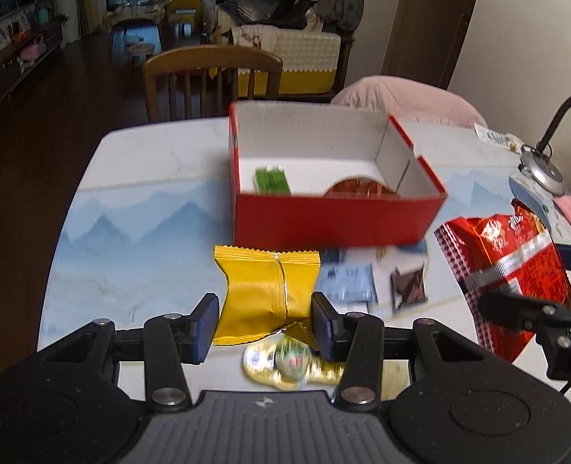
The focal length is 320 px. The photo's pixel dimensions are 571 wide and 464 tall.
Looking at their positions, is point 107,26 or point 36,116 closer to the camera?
point 36,116

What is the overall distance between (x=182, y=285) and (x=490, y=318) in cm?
32.7

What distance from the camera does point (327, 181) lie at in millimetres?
537

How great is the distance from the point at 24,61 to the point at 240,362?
12.157 ft

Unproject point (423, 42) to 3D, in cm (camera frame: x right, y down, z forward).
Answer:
(112.4, -147.4, 207.0)

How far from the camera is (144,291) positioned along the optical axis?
1.174 ft

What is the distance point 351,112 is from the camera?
0.51 metres

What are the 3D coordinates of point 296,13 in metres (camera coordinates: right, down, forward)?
(0.096, -1.471, 1.826)

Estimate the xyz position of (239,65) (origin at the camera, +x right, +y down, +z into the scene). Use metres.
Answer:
(-0.139, -0.531, 0.925)

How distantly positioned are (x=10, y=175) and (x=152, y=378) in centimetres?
214.4

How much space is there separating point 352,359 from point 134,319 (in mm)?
323

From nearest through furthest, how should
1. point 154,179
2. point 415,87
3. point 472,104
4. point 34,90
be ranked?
point 154,179 < point 415,87 < point 472,104 < point 34,90

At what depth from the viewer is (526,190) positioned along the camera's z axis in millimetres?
650

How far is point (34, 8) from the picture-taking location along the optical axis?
2.25 meters

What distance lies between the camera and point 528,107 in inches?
33.44

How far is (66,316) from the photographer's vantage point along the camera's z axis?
31.3cm

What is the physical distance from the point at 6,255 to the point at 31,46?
106.55 inches

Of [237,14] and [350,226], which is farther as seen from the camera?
[237,14]

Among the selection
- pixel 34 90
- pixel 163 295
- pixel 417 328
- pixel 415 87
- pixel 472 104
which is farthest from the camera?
pixel 34 90

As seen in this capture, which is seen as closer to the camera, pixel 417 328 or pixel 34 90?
pixel 417 328

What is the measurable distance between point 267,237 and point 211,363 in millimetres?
166

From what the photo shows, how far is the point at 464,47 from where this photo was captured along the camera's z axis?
105.7cm

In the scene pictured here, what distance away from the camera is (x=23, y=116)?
6.062ft
